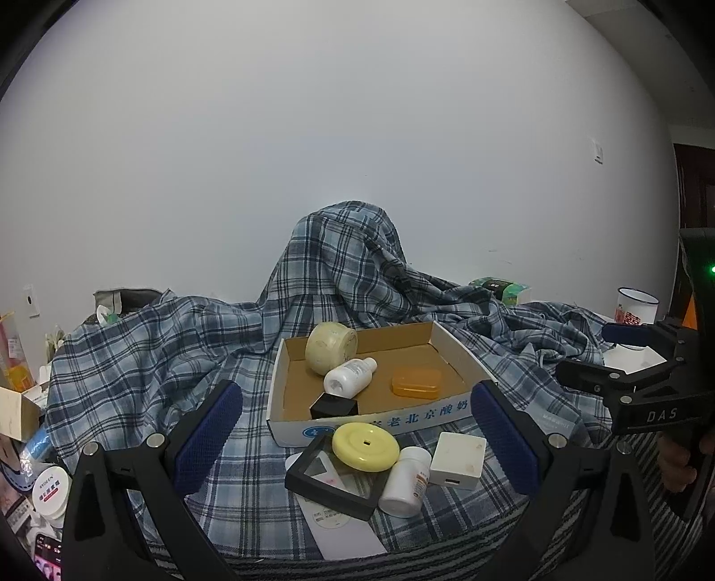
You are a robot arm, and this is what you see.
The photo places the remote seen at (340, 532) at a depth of 14.2 centimetres.
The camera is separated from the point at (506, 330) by 42.7 centimetres.
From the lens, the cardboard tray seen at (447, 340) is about 38.2 centimetres away.
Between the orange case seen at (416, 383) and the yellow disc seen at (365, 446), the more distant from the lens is the orange case.
